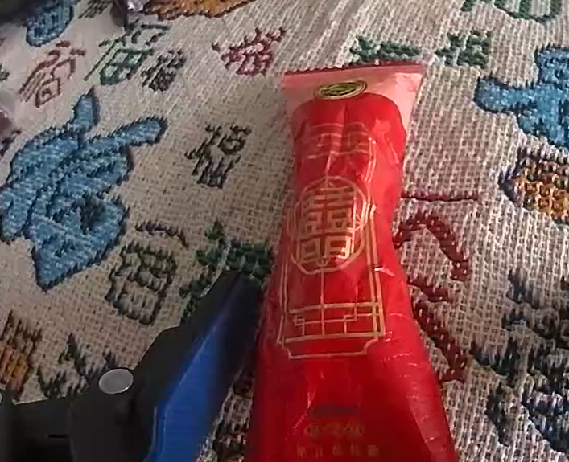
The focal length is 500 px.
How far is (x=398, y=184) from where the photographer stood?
0.116 meters

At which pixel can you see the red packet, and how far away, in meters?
(348, 323), 0.091 meters

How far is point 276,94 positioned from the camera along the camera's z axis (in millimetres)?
162

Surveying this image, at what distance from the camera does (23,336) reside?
0.140m

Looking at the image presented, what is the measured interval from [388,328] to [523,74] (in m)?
0.105

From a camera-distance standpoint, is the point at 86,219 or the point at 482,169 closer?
the point at 482,169

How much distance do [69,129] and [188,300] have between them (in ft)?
0.311

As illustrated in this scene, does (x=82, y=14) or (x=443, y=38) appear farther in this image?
(x=82, y=14)

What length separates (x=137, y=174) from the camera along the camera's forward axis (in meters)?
0.159

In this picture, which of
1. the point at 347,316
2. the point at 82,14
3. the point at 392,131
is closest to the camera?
the point at 347,316

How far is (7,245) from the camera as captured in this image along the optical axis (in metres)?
0.160

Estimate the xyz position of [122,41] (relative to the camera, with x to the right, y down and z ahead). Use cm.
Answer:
(-7.6, -7.9, 20.4)

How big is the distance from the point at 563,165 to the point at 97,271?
141mm

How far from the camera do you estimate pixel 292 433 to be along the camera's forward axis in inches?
3.26

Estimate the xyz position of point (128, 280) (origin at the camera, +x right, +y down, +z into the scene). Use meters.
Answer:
(-0.046, 0.015, 0.141)

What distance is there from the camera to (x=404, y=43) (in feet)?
0.531

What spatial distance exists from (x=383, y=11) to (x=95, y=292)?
14.0 cm

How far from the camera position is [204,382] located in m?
0.092
